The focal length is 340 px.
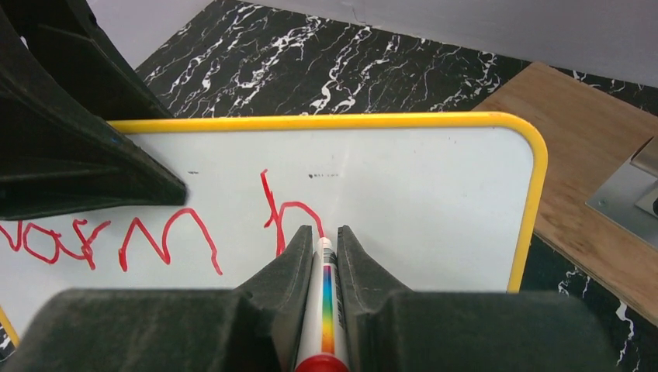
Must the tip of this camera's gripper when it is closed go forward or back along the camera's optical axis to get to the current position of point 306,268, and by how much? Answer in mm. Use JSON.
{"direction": "back", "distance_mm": 48}

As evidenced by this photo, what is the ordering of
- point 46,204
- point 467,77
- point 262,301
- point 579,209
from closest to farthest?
point 262,301, point 46,204, point 579,209, point 467,77

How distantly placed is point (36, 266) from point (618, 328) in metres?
0.465

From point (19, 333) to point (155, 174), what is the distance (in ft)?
0.599

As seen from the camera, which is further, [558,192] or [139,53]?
[139,53]

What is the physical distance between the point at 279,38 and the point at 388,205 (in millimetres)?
555

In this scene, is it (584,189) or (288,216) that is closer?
(288,216)

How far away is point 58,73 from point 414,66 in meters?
0.474

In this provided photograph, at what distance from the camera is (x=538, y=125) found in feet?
1.375

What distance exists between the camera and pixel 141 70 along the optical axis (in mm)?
642

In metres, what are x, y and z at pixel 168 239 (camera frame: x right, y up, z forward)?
(-0.092, -0.029, 0.192)

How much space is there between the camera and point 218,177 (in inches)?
6.84

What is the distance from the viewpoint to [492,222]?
0.162 metres

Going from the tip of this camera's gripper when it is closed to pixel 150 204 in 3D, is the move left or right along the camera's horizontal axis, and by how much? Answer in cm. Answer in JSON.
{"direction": "left", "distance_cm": 9.1}

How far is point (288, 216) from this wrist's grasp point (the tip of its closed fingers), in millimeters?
34

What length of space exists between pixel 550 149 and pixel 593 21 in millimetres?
183

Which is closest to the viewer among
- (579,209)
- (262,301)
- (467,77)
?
(262,301)

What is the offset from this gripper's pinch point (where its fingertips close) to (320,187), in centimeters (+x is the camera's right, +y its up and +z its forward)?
(-0.3, 2.0, 2.0)

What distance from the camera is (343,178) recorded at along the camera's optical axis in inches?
6.51

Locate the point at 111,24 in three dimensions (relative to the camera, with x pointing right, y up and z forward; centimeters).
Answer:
(-40.4, 30.7, 61.6)

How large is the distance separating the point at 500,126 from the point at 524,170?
2.4cm

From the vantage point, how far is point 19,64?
0.111m

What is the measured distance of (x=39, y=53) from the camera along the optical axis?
15.2 centimetres

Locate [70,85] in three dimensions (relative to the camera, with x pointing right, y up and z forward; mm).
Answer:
(-128, 51, 163)

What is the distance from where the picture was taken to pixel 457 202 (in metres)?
0.161

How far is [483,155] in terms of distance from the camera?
15.3 centimetres

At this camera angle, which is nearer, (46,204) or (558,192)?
(46,204)
